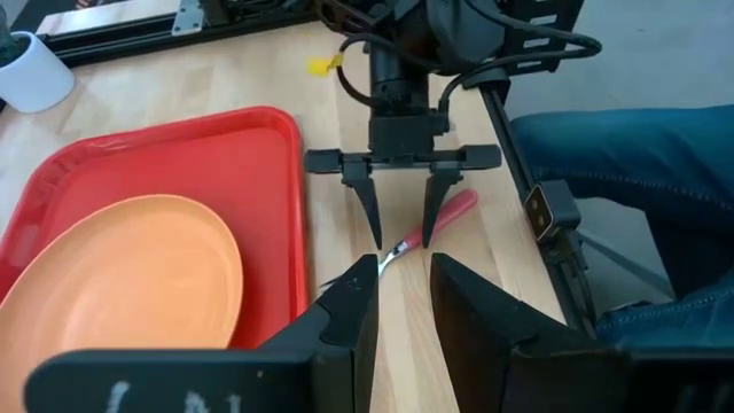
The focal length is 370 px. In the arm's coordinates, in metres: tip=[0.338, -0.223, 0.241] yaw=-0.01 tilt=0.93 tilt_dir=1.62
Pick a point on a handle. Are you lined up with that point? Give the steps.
Handle: pixel (460, 204)
Spot straight below the gripper: (407, 390)
Offset right in the image ≈ 0.066 m
Offset up in the image ≈ 0.175 m
Image right, in the arm's axes = (cos(yaw), sin(yaw)) = (cos(-0.01), sin(-0.01)) = (1.000, -0.010)
Image up, in the arm's axes = (-sin(yaw), cos(yaw)) = (0.010, 1.000)
Move = offset right × image right + offset up × image up = 0.066 × (1.000, -0.010) + 0.175 × (0.010, 1.000) = (0.068, 0.174) m
Goal = tip + move = (0.338, -0.223) + (0.068, 0.174) = (0.406, -0.049) m
Distance to move = √(0.068² + 0.174²) = 0.187 m
Lined up (within 0.02 m)? 0.187 ≥ 0.02, so no
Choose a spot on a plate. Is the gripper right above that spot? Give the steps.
Plate: pixel (131, 285)
Spot straight below the gripper: (407, 390)
Offset right in the image ≈ -0.288 m
Offset up in the image ≈ 0.105 m
Image right, in the arm's axes = (cos(yaw), sin(yaw)) = (cos(-0.01), sin(-0.01)) = (1.000, -0.010)
Image up, in the arm's axes = (-sin(yaw), cos(yaw)) = (0.010, 1.000)
Move = offset right × image right + offset up × image up = -0.288 × (1.000, -0.010) + 0.105 × (0.010, 1.000) = (-0.287, 0.108) m
Goal = tip + move = (0.338, -0.223) + (-0.287, 0.108) = (0.051, -0.115) m
Distance to move = √((-0.287)² + 0.108²) = 0.307 m
Lined up (within 0.02 m)? 0.307 ≥ 0.02, so no
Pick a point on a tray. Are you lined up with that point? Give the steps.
Tray: pixel (220, 160)
Spot straight below the gripper: (407, 390)
Offset right in the image ≈ -0.221 m
Offset up in the image ≈ 0.268 m
Image right, in the arm's axes = (cos(yaw), sin(yaw)) = (cos(-0.01), sin(-0.01)) = (1.000, -0.010)
Image up, in the arm's axes = (-sin(yaw), cos(yaw)) = (0.010, 1.000)
Move = offset right × image right + offset up × image up = -0.221 × (1.000, -0.010) + 0.268 × (0.010, 1.000) = (-0.218, 0.270) m
Goal = tip + move = (0.338, -0.223) + (-0.218, 0.270) = (0.120, 0.047) m
Distance to move = √((-0.218)² + 0.270²) = 0.347 m
Lined up (within 0.02 m)? 0.347 ≥ 0.02, so no
